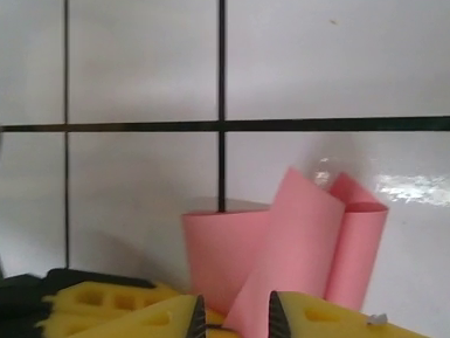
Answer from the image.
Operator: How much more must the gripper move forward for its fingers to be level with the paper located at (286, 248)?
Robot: 48 mm ahead.
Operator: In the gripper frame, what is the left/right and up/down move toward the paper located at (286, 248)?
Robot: The alignment correction needed for the paper located at (286, 248) in the gripper frame is 16 mm right and 21 mm down.
